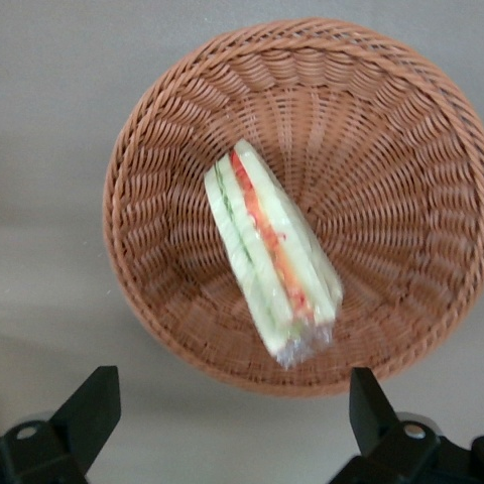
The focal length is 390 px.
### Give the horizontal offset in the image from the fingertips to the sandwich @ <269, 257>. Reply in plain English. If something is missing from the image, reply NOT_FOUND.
Something like 1.4 centimeters right.

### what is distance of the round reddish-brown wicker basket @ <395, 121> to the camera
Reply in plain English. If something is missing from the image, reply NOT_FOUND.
Estimated at 29.0 centimeters.

